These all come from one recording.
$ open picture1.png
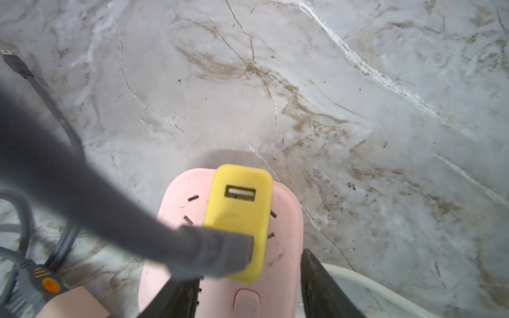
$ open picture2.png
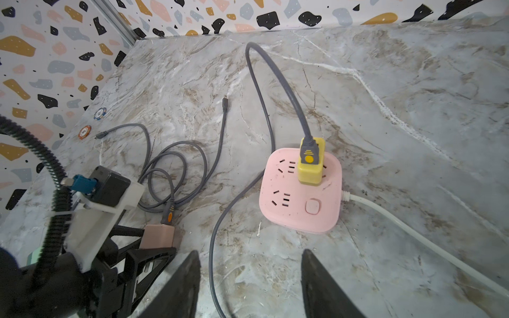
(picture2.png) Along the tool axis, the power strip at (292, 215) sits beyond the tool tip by 0.10 m.
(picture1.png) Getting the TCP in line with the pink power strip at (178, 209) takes 0.05 m left and 0.01 m up.
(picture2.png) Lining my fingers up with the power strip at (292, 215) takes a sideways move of 0.05 m right.
